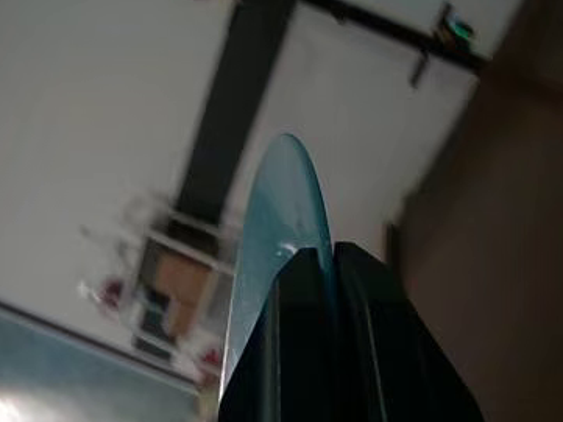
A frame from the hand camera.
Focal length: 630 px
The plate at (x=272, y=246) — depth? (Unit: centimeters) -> From where the picture was taken, the plate at (x=272, y=246) is about 20 centimeters away.
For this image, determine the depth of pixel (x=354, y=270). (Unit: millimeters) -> In this image, the depth of pixel (x=354, y=270) is roughly 93 millimeters.
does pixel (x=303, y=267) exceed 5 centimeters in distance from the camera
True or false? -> true
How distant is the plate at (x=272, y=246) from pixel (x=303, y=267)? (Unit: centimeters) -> The Euclidean distance from pixel (x=303, y=267) to the plate at (x=272, y=246) measures 10 centimeters.
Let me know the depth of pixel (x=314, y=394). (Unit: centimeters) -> Along the camera's viewing axis, pixel (x=314, y=394) is 7 centimeters out.
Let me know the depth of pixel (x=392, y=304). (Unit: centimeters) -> Pixel (x=392, y=304) sits 8 centimeters from the camera.
